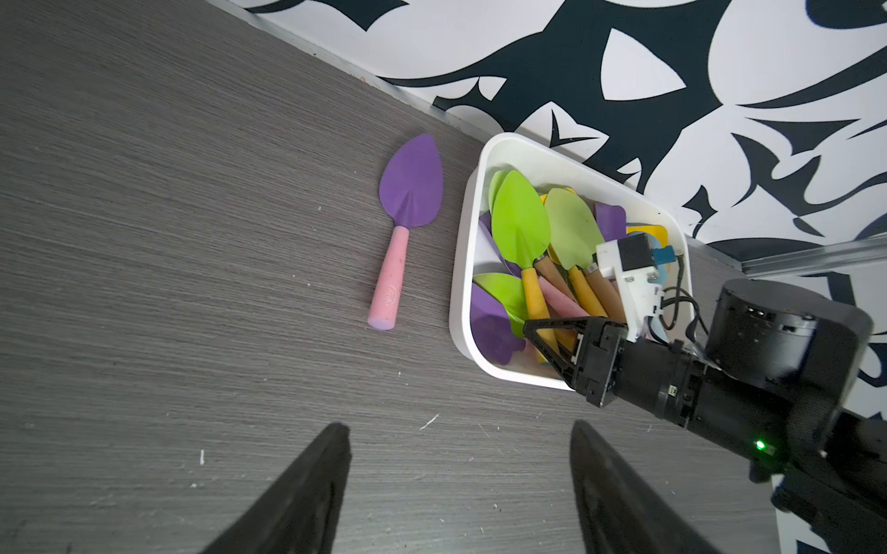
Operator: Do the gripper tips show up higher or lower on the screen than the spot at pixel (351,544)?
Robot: Higher
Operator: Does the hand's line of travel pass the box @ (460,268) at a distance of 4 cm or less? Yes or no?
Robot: No
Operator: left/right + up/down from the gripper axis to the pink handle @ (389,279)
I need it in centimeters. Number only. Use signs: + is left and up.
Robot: [+6.1, -5.8]
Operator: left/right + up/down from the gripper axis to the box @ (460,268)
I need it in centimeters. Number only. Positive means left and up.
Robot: [-0.9, -5.4]
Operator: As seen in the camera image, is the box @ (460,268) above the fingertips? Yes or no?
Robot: Yes
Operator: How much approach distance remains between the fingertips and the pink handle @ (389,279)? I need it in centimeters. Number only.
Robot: 20.2
